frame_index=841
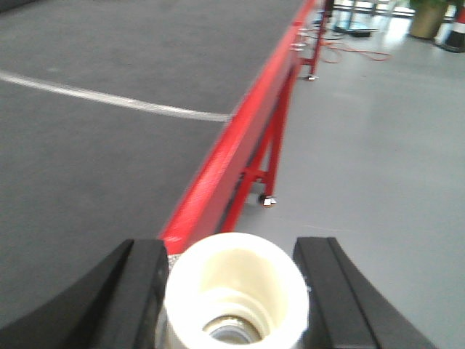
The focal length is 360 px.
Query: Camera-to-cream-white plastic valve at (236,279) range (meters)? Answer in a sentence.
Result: The depth of the cream-white plastic valve at (236,279) is 0.111 m.
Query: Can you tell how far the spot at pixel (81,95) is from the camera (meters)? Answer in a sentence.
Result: Along the camera's viewing axis, the spot at pixel (81,95) is 0.754 m out.
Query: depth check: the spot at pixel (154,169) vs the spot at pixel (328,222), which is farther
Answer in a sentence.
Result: Depth comparison of the spot at pixel (154,169) and the spot at pixel (328,222): the farther is the spot at pixel (328,222).
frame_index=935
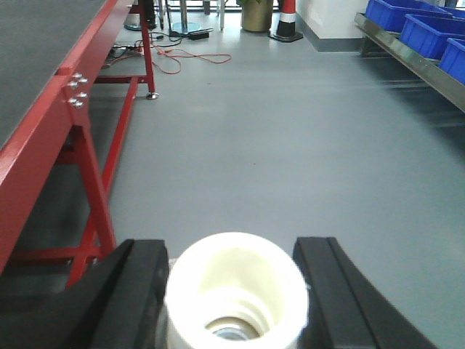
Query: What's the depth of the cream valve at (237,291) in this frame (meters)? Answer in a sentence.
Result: From the viewpoint of this photo, the cream valve at (237,291) is 0.118 m away.
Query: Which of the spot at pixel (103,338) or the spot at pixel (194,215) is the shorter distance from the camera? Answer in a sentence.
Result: Comparing how far the spot at pixel (103,338) and the spot at pixel (194,215) are from the camera, the nearer is the spot at pixel (103,338).
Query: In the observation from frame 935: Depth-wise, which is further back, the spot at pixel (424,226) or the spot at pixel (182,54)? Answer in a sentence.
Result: Out of the spot at pixel (424,226) and the spot at pixel (182,54), the one further from the camera is the spot at pixel (182,54).
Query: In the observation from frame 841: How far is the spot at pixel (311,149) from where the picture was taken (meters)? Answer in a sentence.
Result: Looking through the camera, the spot at pixel (311,149) is about 2.631 m away.
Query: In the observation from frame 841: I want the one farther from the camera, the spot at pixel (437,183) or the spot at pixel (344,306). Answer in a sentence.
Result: Of the two, the spot at pixel (437,183) and the spot at pixel (344,306), the farther is the spot at pixel (437,183).
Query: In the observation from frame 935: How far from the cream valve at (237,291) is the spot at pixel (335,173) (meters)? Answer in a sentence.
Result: In the real scene, the spot at pixel (335,173) and the cream valve at (237,291) are separated by 1.817 m, point to point.
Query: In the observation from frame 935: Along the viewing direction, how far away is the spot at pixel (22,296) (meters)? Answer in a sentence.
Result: The spot at pixel (22,296) has a depth from the camera of 1.261 m.
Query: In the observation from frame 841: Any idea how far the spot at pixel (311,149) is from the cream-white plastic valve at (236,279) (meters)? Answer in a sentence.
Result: The distance of the spot at pixel (311,149) from the cream-white plastic valve at (236,279) is about 2.602 m.
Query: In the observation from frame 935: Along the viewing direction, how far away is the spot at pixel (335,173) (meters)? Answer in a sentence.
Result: The camera depth at the spot at pixel (335,173) is 1.842 m.
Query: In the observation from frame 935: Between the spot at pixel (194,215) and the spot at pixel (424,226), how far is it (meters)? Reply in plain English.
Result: Straight-line distance, the spot at pixel (424,226) to the spot at pixel (194,215): 1.009 m.
